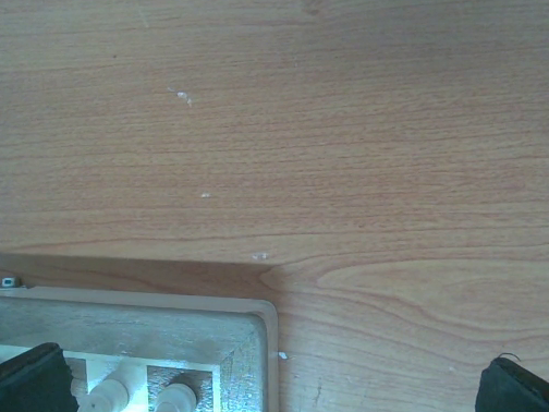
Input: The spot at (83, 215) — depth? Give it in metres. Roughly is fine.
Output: The depth is 0.21 metres.
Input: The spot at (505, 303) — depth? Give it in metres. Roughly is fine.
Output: The depth is 0.18 metres.
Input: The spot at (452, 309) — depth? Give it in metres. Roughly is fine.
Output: The depth is 0.18 metres.
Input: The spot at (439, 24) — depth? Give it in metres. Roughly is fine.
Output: The depth is 0.18 metres.
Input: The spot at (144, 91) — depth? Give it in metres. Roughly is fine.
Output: The depth is 0.20 metres.
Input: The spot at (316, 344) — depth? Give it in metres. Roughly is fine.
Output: The depth is 0.19 metres.
